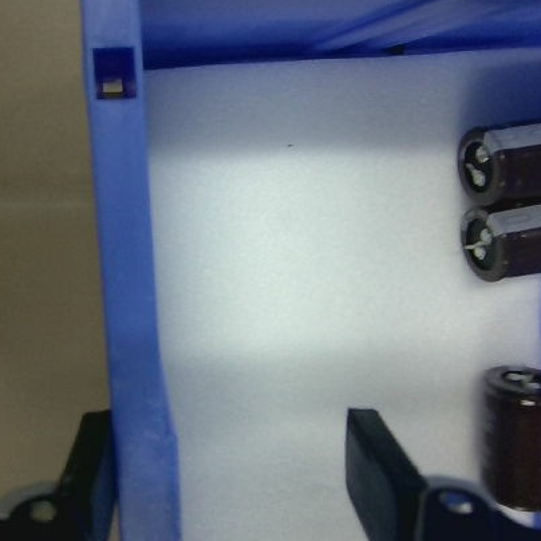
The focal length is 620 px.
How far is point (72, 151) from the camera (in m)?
0.261
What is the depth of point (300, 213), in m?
0.253
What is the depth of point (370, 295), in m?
0.260
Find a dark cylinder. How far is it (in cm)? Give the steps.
Position in the image: (524, 397)
Opposite edges: (522, 509), (525, 367)
Size in the image = sqrt((525 - 522)^2 + (509 - 367)^2) = 142 px
Physical size ≈ 5.5 cm
Depth = focal length * physical size / size in the image = 620 * 5.5 / 142 = 24.0 cm
